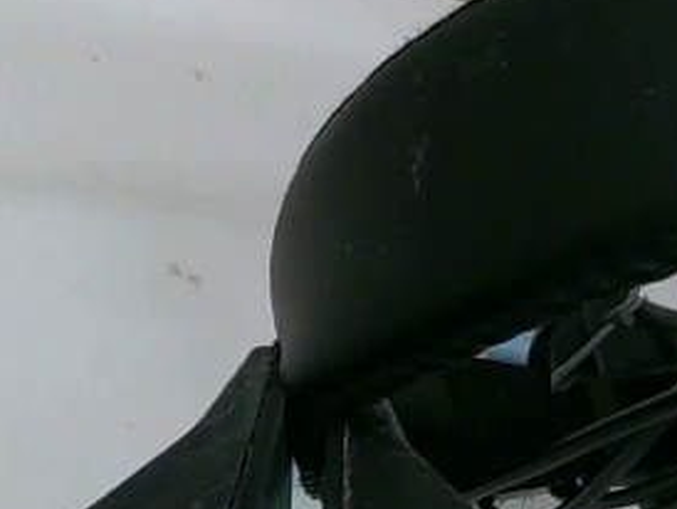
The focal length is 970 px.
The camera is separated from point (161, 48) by 74.6 centimeters.
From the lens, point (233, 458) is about 10.0 centimeters away.
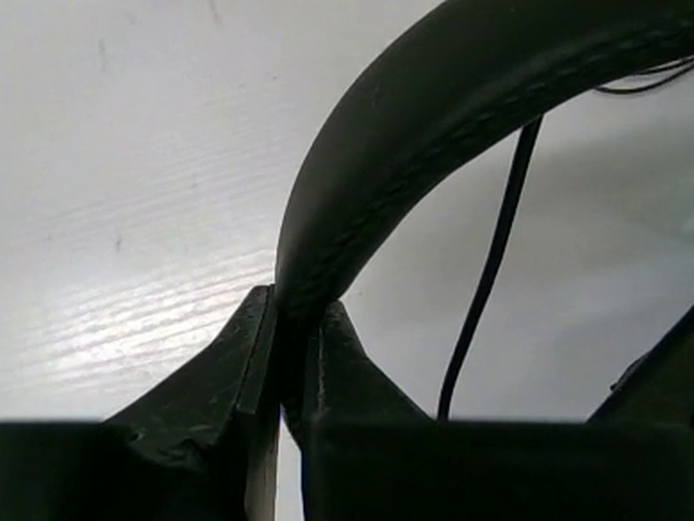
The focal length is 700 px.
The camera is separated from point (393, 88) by 11.2 centimeters.
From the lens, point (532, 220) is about 35.9 centimeters away.
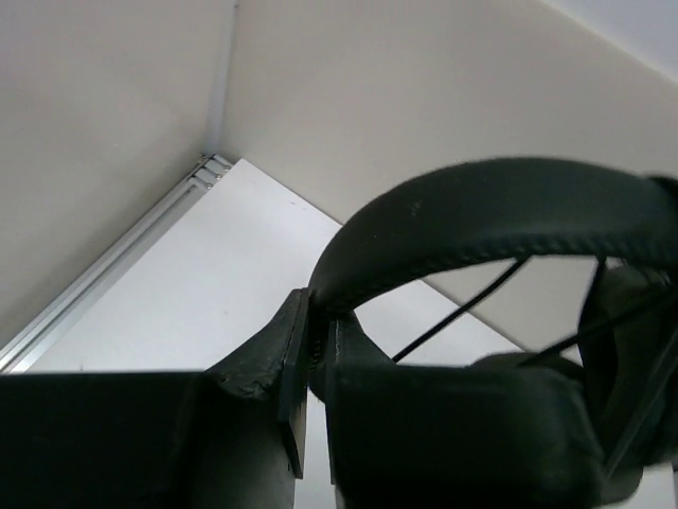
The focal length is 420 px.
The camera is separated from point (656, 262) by 8.3 centimeters.
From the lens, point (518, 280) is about 73.0 centimeters away.
